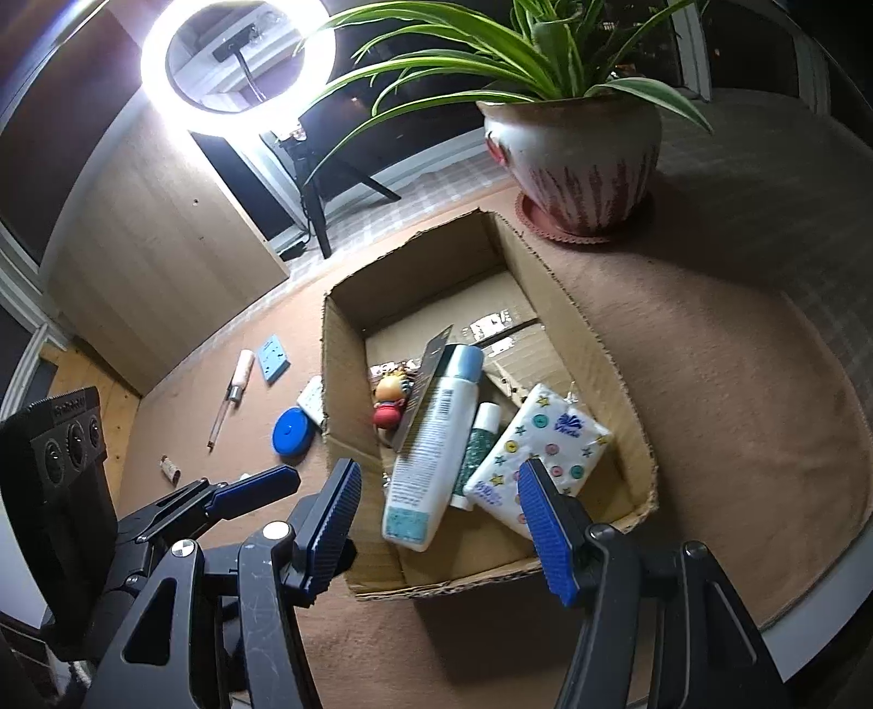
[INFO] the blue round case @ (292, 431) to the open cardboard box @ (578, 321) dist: 10.3 inches.
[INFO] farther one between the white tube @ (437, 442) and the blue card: The blue card.
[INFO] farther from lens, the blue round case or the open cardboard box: The blue round case.
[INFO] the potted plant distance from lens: 7.6 inches.
